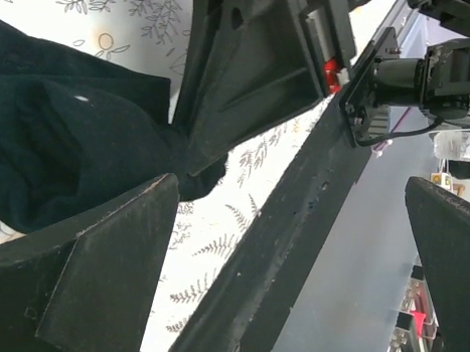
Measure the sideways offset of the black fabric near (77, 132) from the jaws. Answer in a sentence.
Lining my fingers up with the black fabric near (77, 132) takes a sideways move of 8.8 cm left.
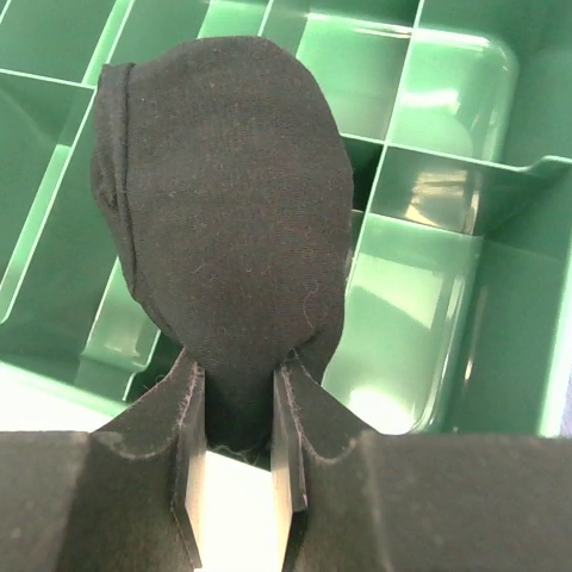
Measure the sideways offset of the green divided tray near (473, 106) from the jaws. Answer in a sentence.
Lining my fingers up with the green divided tray near (473, 106) takes a sideways move of 11.5 cm right.
